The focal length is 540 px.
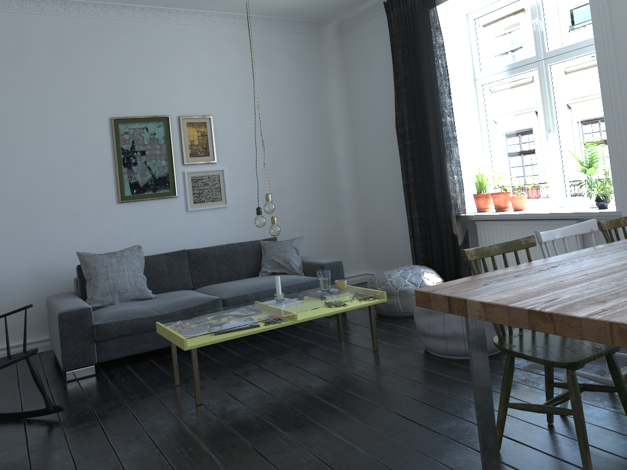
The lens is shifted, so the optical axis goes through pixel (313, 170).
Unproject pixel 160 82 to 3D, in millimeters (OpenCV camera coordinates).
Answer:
(-1525, -883, 5383)

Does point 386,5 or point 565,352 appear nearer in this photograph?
point 565,352

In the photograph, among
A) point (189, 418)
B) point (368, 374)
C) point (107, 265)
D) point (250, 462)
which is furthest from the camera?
point (107, 265)

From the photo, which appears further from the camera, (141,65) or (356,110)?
(356,110)

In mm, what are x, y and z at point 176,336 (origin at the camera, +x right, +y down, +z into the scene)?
(-781, 945, 3065)

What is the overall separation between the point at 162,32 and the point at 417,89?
261 centimetres

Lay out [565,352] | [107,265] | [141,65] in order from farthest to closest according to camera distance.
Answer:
1. [141,65]
2. [107,265]
3. [565,352]

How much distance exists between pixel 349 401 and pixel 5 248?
3336mm

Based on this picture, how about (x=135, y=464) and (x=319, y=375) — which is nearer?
(x=135, y=464)

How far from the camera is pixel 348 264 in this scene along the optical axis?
20.7 ft

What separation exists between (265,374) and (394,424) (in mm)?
1140

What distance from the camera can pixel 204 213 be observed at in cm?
549

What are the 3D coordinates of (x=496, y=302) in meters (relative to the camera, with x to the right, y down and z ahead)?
(0.58, 0.42, 1.71)

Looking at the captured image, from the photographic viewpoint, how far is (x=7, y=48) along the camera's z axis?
472 centimetres

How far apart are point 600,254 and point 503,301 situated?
3.11 ft

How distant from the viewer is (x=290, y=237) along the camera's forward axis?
5961 millimetres

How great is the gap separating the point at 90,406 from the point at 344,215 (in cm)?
366

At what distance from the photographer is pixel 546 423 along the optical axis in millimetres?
2374

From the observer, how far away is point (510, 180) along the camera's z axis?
5.14m

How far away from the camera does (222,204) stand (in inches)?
220

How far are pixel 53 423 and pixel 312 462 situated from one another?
5.34 ft

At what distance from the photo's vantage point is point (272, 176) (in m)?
5.92

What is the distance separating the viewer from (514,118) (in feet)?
16.6
